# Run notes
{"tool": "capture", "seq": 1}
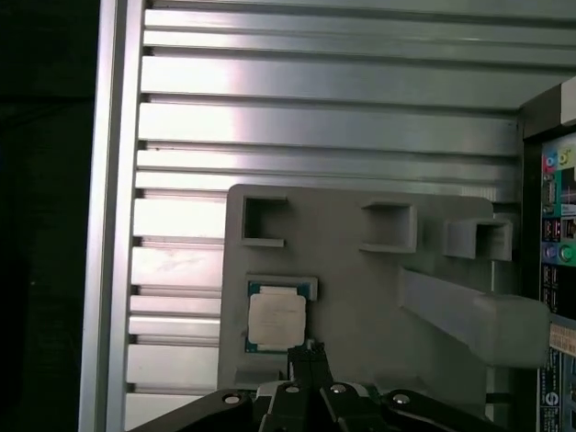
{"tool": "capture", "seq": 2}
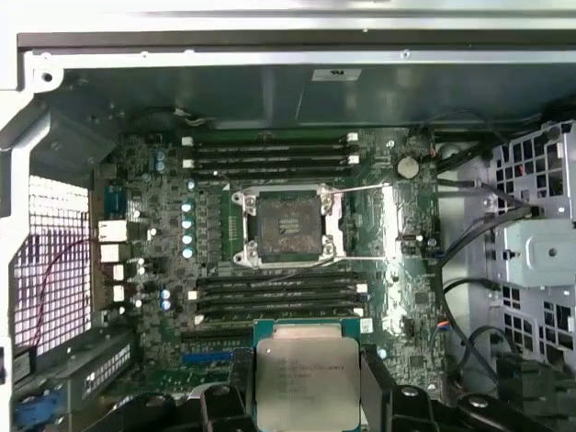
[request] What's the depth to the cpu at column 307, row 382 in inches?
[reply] 5.9 inches
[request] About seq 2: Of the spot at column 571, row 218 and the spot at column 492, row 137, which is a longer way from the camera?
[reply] The spot at column 492, row 137
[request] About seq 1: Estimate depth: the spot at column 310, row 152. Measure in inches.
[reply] 12.0 inches
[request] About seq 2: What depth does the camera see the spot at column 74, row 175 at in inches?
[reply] 10.5 inches
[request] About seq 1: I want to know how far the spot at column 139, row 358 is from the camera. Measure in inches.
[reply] 11.5 inches
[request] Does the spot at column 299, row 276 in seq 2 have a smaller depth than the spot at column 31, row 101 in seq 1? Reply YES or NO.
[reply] YES
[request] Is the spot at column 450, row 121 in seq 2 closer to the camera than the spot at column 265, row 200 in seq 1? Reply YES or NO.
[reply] NO
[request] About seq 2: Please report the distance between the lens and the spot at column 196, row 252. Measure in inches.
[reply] 13.0 inches
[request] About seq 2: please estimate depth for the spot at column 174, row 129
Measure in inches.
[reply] 12.9 inches
